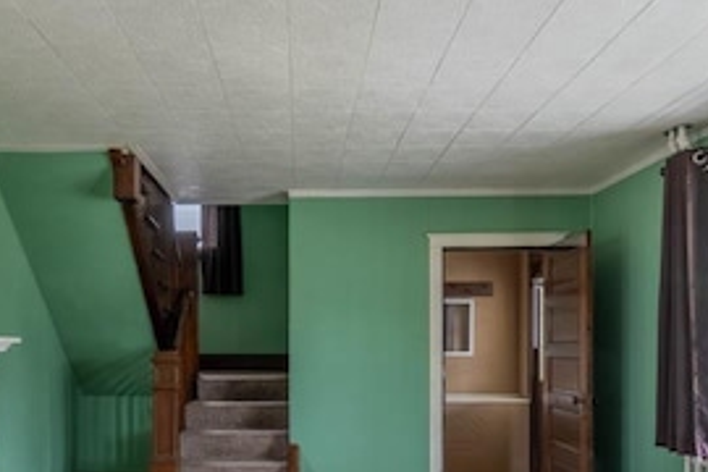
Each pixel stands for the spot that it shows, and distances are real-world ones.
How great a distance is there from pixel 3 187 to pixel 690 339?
385 centimetres

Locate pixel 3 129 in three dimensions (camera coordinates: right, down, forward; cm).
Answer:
(-183, -52, 340)

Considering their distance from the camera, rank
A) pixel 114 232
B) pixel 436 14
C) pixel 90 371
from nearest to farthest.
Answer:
pixel 436 14, pixel 114 232, pixel 90 371

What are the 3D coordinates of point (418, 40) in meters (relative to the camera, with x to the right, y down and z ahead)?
(0.21, -0.66, 2.52)

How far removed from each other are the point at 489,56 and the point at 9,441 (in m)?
3.46

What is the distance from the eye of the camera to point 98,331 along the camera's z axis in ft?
15.5

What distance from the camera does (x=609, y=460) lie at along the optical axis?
175 inches

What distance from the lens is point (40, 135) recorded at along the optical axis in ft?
11.5

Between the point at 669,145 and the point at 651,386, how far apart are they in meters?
1.38

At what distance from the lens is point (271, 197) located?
499 centimetres

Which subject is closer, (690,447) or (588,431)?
(690,447)

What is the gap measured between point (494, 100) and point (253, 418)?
299 centimetres

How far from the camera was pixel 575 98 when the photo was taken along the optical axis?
10.4ft

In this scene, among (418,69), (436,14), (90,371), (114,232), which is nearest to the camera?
(436,14)

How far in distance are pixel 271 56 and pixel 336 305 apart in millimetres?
2417

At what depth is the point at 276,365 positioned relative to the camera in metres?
5.86

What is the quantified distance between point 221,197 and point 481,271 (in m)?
3.08

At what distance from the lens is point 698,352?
3.27 metres

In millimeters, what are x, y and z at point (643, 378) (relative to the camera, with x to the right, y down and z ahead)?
(1761, 914, 4088)

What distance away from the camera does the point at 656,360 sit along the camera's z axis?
370 centimetres

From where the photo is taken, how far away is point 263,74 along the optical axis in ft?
9.14

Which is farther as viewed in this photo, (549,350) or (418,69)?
(549,350)

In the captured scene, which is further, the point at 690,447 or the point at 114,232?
the point at 114,232
